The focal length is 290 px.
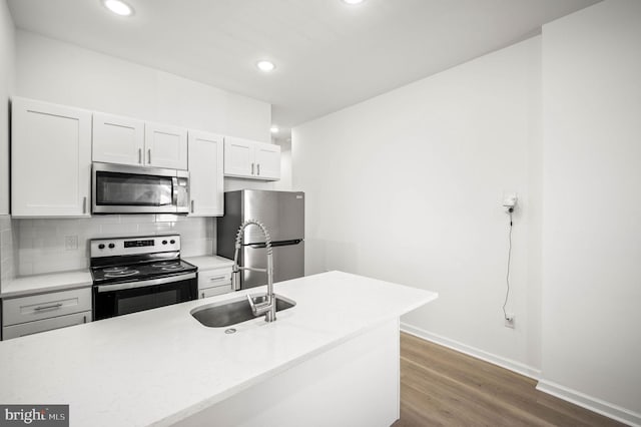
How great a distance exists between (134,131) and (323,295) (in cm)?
225

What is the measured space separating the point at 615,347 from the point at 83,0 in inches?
171

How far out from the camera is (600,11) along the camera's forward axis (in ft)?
6.67

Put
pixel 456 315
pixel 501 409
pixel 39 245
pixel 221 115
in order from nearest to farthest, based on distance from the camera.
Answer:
1. pixel 501 409
2. pixel 39 245
3. pixel 456 315
4. pixel 221 115

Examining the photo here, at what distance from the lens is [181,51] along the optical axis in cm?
264

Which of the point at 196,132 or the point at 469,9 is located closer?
the point at 469,9

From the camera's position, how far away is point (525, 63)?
250 centimetres

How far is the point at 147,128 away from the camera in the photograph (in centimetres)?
267

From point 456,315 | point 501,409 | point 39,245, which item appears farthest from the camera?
point 456,315

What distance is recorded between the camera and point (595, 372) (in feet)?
6.68

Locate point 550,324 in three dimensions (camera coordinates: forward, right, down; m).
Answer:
(2.23, 1.77, 0.85)

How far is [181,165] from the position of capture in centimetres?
289

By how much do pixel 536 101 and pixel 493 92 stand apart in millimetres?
383

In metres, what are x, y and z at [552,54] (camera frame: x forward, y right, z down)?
(2.23, 1.79, -1.22)

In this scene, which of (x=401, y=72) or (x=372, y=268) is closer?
(x=401, y=72)

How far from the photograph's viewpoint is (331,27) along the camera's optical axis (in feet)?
7.57

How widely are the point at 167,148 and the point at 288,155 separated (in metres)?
3.57

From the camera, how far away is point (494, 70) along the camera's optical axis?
2.68m

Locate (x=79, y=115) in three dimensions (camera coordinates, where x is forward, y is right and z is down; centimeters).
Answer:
(234, -195, -79)

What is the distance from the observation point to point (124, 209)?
2.54 metres

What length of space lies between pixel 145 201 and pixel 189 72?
1.45 meters

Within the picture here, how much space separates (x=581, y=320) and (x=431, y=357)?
124 centimetres
